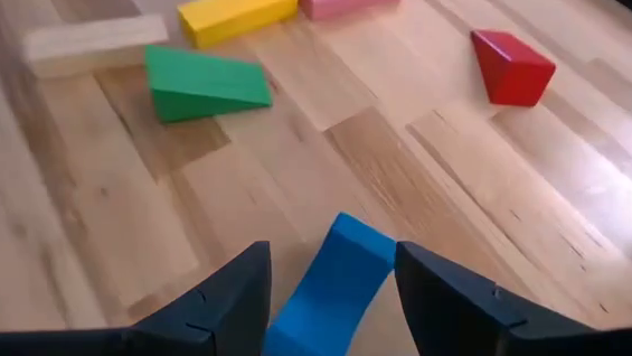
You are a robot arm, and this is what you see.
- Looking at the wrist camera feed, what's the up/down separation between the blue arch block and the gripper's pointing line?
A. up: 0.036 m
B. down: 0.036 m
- B
